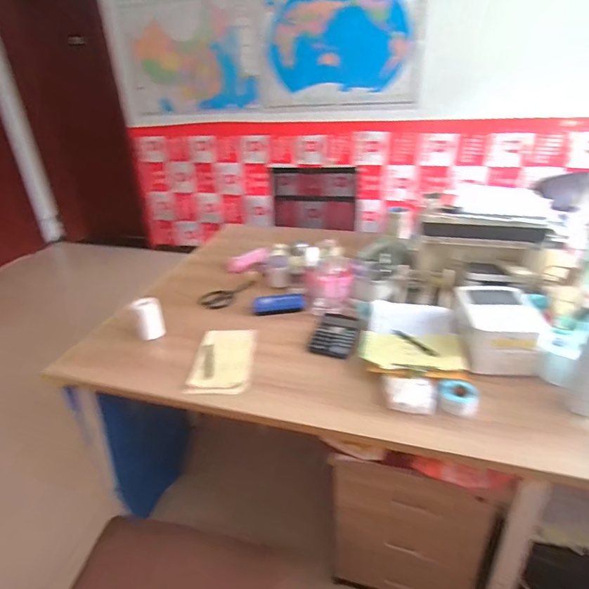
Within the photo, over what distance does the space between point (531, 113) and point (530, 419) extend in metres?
1.996

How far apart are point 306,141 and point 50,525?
233.7cm

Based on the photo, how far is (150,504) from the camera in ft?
4.880

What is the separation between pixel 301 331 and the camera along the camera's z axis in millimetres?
1121

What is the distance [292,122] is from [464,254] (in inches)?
69.05

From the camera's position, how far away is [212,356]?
106.1 centimetres

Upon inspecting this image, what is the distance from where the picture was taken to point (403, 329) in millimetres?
1043

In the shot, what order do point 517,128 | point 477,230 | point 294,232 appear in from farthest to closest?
1. point 517,128
2. point 294,232
3. point 477,230

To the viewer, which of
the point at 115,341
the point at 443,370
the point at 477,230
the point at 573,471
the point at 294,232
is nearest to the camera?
the point at 573,471

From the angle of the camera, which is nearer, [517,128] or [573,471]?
[573,471]

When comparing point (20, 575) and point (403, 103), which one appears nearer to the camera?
point (20, 575)

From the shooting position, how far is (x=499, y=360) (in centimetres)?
95.2

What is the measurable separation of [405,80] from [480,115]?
1.561ft

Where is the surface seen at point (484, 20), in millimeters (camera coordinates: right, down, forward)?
(943, -1358, 2026)

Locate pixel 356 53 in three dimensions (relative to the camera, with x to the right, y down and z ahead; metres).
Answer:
(0.348, -1.368, 2.315)

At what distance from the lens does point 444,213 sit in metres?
1.237

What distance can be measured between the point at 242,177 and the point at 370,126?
3.002 ft

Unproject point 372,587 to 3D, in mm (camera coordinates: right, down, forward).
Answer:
(225, 843, 1174)

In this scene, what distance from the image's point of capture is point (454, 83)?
2244 mm

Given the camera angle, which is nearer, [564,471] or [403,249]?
[564,471]

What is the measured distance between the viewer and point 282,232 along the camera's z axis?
1.794 m

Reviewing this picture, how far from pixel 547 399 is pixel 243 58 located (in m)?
2.392

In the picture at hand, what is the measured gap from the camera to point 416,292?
129.1 cm
